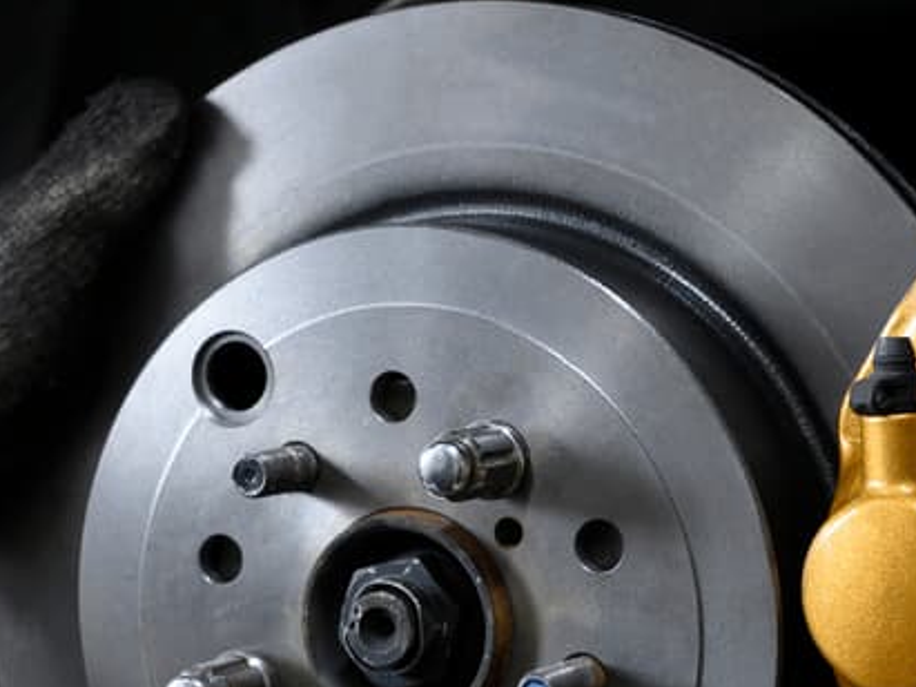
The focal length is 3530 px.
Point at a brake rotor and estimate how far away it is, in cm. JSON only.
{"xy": [417, 618], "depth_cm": 94.1}
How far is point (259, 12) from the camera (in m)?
1.176
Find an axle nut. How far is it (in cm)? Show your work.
Pixel: (397, 623)
Opposite edges: (391, 560), (406, 685)
Size in pixels = √((406 - 391)² + (685 - 560)²) = 126 px
Physical size ≈ 3.4 cm
Distance = focal length · physical size / size in pixels = 3530 · 3.4 / 126 = 95.3 cm
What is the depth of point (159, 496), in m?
1.012
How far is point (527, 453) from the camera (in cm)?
94.7
